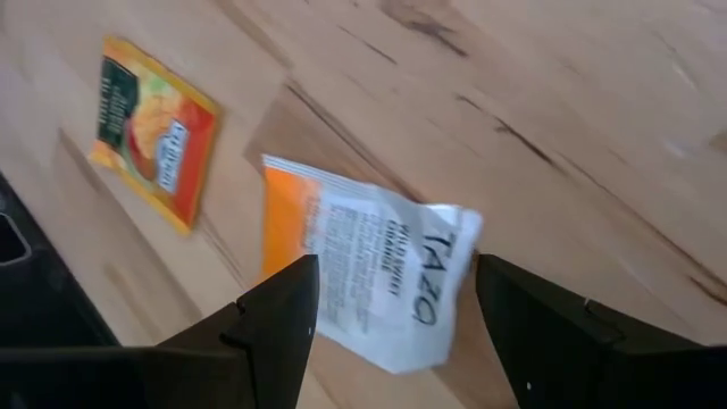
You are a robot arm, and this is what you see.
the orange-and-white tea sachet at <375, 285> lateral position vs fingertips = Left: 0.4 in
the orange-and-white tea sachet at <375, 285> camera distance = 5.3 in
